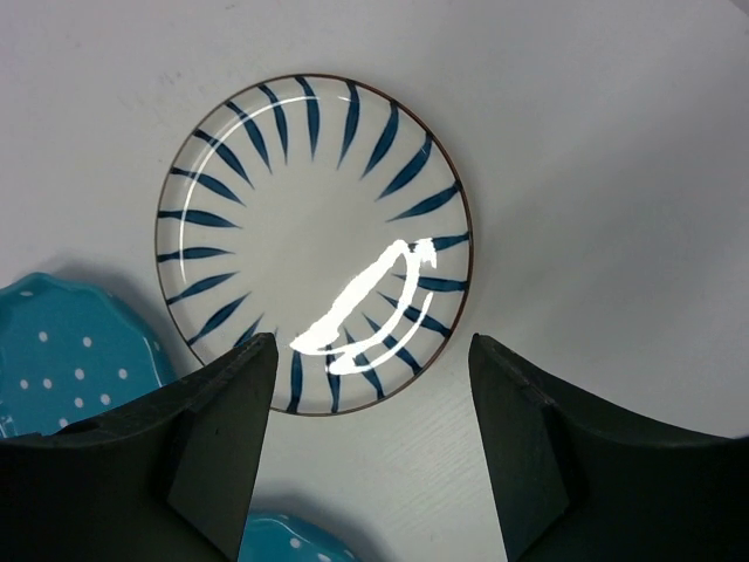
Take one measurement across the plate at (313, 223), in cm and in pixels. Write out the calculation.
Actual size ≈ 20.4 cm
Edge pixels: (178, 154), (452, 329)
Size in pixels = √((452 - 178)² + (329 - 154)²) = 325 px
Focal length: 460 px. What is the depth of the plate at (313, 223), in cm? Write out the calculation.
Distance from the camera = focal length × actual size / size in pixels = 460 × 20.4 / 325 = 28.9 cm
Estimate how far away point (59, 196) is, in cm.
33.3
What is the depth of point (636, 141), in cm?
23.5
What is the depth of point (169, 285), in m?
0.312
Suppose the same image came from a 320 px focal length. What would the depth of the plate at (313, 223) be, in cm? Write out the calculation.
Distance from the camera = focal length × actual size / size in pixels = 320 × 20.4 / 325 = 20.1 cm
